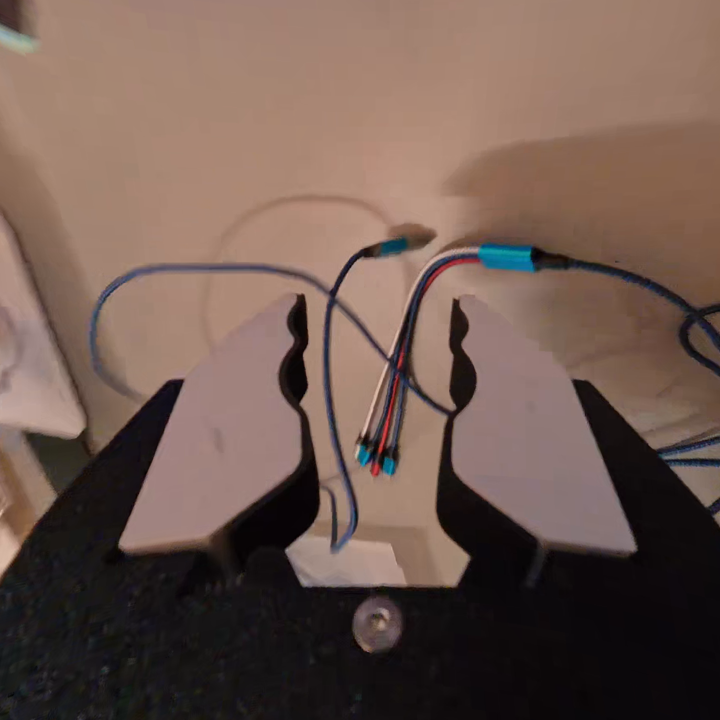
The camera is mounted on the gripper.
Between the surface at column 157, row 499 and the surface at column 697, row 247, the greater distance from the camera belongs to the surface at column 697, row 247.
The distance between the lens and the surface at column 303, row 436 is 80mm.
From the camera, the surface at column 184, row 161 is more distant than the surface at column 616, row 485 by 190mm.
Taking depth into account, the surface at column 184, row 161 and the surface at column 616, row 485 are 282mm apart.
